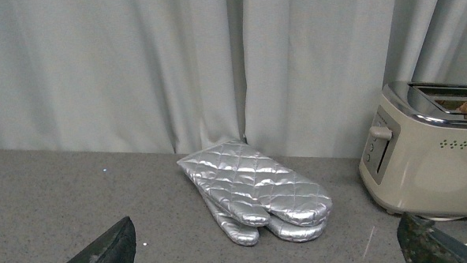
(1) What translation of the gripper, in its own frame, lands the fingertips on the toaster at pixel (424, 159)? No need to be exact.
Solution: 27 cm to the right; 15 cm down; 32 cm forward.
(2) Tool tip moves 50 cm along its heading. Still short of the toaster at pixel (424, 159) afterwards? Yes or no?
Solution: No.
